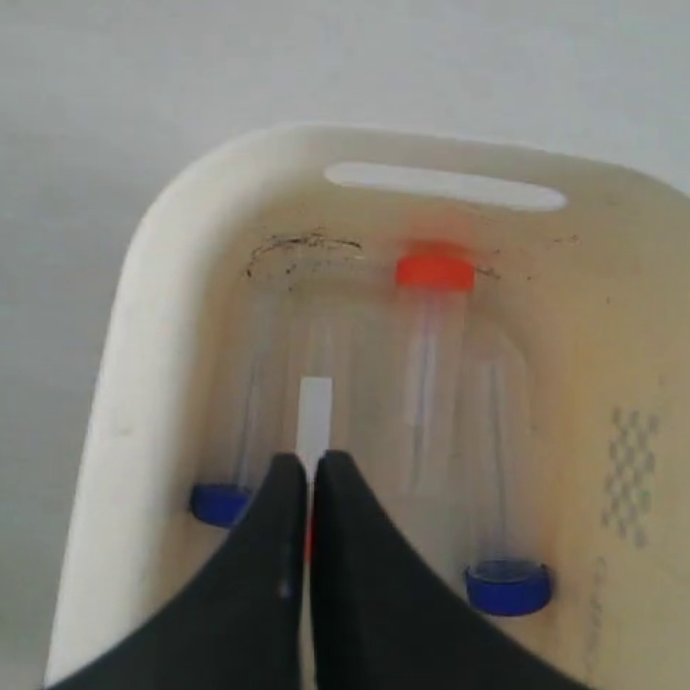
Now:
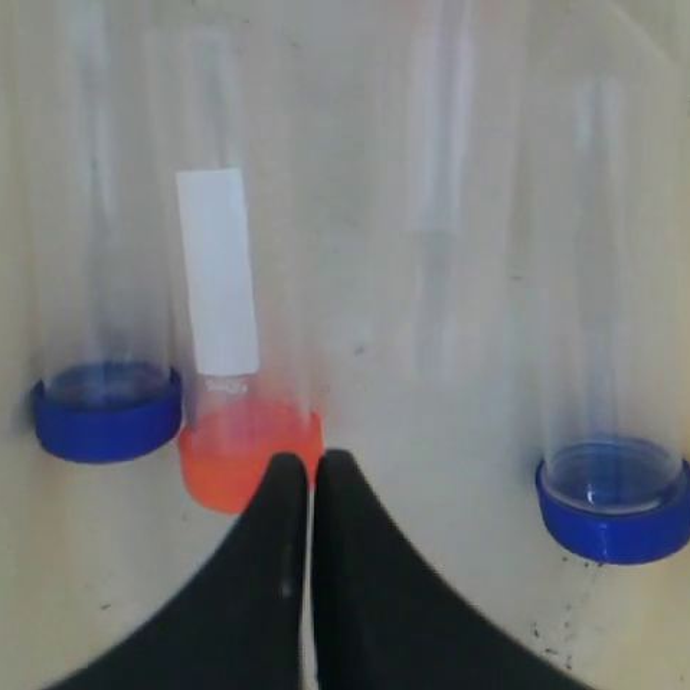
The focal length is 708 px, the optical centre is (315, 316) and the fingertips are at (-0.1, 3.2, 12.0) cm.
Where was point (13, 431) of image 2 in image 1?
[181, 503]
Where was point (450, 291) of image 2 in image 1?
[423, 457]
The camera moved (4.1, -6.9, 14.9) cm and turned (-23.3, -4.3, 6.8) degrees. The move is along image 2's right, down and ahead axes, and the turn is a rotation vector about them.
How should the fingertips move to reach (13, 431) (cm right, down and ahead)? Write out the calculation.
Match in image 1: (181, 503)
Lens distortion: small
Without the rotation = (181, 503) rotated by (23.3, 4.3, -6.8) degrees = (244, 221)
Disparity in x = 244 - 13 = 231 px
Pixels from centre = 244 - 315 = -71 px
Depth = (focal length × move right - pixels from centre × move ahead) / disparity = (708 × 4.1 - (-71) × 14.9) / 231 = (2902.8 - (-1057.9)) / 231 = 3960.7 / 231 = 17.1 cm
Right of the camera = (x - centre x) × depth / focal length = (13 - 315) × 17.1 / 708 = -7.3 cm
Down from the camera = (y - centre y) × depth / focal length = (431 - 316) × 17.1 / 708 = 2.8 cm
From the fingertips = (right, down, depth) - fingertips = (-7.3, 2.8, 17.1) - (-0.1, 3.2, 12.0) = (-7.2, -0.4, 5.1) cm
Is that point where the fingertips would close? no
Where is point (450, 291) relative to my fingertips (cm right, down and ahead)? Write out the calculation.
Match in image 1: (423, 457)
Lens distortion: small
Without the rotation = (423, 457) rotated by (23.3, 4.3, -6.8) degrees = (478, 148)
Disparity in y = 148 - 291 = -143 px
Pixels from centre = 148 - 316 = -168 px
Depth = (focal length × move down - pixels from centre × move ahead) / disparity = (708 × (-6.9) - (-168) × 14.9) / (-143) = (-4885.2 - (-2503.2)) / (-143) = -2382 / (-143) = 16.7 cm
Right of the camera = (x - centre x) × depth / focal length = (450 - 315) × 16.7 / 708 = 3.2 cm
Down from the camera = (y - centre y) × depth / focal length = (291 - 316) × 16.7 / 708 = -0.6 cm
From the fingertips = (right, down, depth) - fingertips = (3.2, -0.6, 16.7) - (-0.1, 3.2, 12.0) = (3.3, -3.8, 4.7) cm
Is that point where the fingertips would close? no
